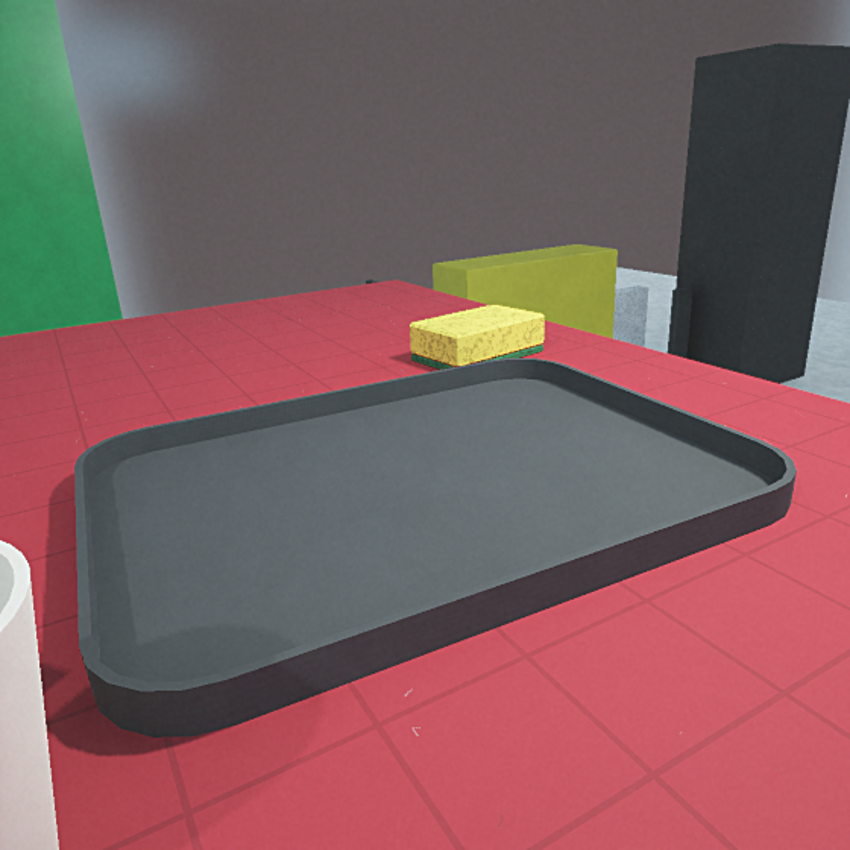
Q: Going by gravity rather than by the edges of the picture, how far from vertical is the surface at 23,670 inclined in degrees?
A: 9 degrees.
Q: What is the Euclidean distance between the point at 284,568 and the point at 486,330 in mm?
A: 299 mm.
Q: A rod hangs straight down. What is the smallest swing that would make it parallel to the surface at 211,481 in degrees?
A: 90 degrees.
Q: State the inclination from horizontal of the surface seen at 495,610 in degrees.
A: 90 degrees.
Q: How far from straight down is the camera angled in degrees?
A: 68 degrees.
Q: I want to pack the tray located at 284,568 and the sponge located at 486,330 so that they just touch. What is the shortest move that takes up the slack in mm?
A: 29 mm.
